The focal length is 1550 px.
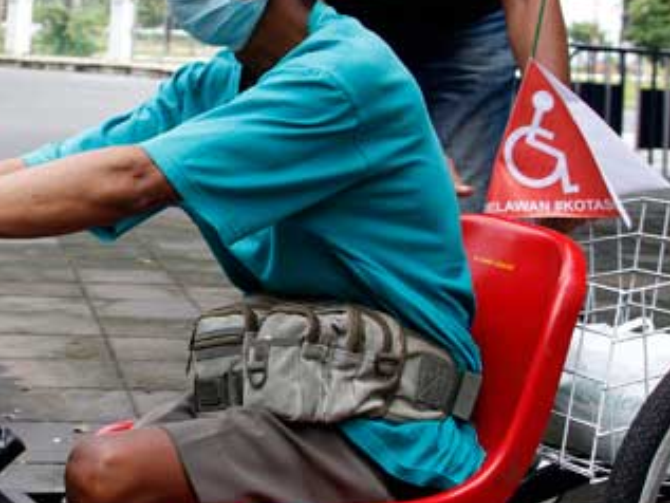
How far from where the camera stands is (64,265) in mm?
7031

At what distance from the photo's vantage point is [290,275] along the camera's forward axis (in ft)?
7.86

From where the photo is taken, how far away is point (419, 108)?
2.32m

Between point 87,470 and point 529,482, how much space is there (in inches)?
31.6

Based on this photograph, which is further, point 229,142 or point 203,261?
point 203,261

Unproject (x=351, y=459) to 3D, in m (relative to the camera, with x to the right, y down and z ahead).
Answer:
(0.02, 0.30, 2.31)

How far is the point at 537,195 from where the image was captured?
271cm

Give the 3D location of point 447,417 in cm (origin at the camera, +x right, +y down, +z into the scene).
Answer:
(17, 25, 240)

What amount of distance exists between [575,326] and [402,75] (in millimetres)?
519

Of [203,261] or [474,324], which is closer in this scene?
[474,324]

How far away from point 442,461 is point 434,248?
1.05 ft

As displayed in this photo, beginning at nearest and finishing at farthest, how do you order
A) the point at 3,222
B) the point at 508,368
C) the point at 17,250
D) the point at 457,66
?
the point at 3,222 → the point at 508,368 → the point at 457,66 → the point at 17,250

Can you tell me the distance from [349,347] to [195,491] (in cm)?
31

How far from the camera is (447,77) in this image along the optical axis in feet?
11.3

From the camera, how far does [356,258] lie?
233 cm

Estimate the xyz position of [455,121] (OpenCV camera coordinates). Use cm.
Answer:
(26, -29, 347)

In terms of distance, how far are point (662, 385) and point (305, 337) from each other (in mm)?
535

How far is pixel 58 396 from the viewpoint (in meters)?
4.54

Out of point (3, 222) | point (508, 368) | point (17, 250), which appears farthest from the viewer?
point (17, 250)

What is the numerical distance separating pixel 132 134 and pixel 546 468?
0.88 meters

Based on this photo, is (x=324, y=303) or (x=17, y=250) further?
(x=17, y=250)

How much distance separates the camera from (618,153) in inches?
107

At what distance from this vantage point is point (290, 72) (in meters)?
2.19
